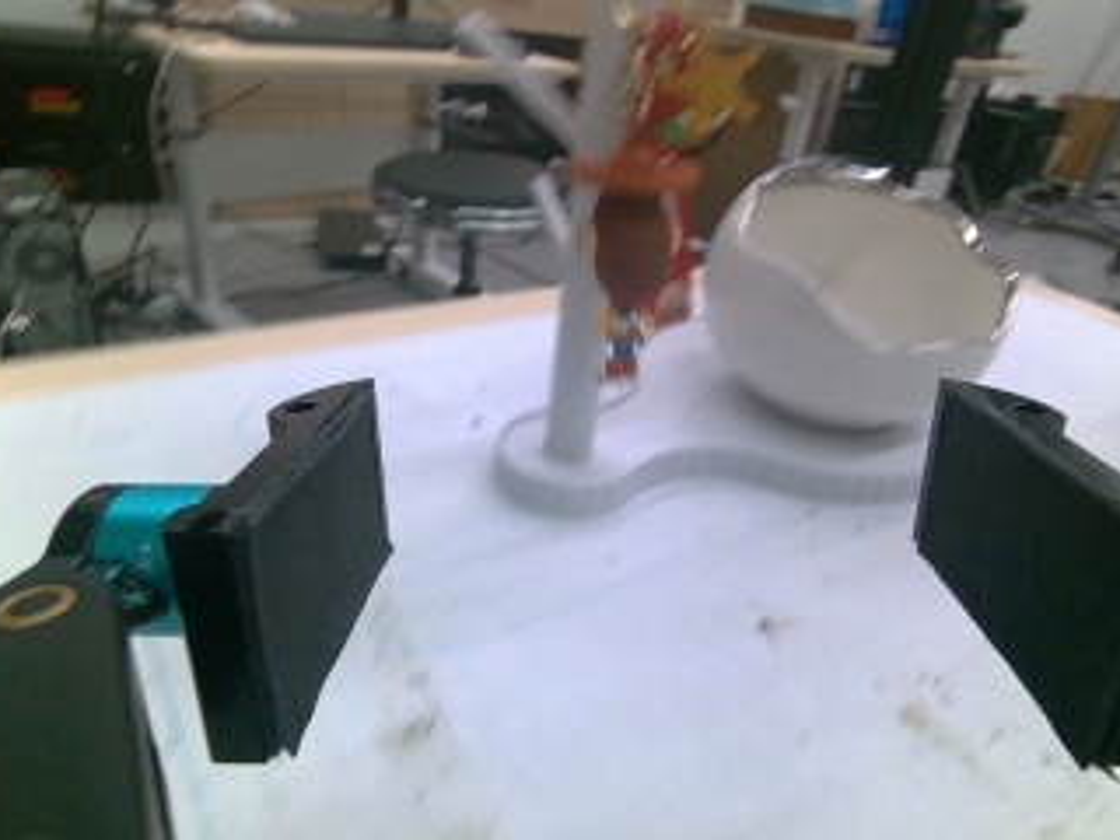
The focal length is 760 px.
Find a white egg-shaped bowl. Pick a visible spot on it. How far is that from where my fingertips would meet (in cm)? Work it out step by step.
Where the fingertips would meet: pixel (649, 470), depth ≈ 11.4 cm
White egg-shaped bowl: pixel (859, 295), depth ≈ 39.8 cm
Forward = object depth - fingertip depth = 39.8 - 11.4 = 28.4 cm
Right of the fingertips ≈ 13.4 cm
Down from the fingertips ≈ -7.3 cm
Straight-line distance = √(forward² + right² + down²) = √(28.4² + 13.4² + (-7.3)²) = 32.2 cm
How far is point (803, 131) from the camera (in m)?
2.228
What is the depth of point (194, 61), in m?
1.151
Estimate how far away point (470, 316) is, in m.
0.448
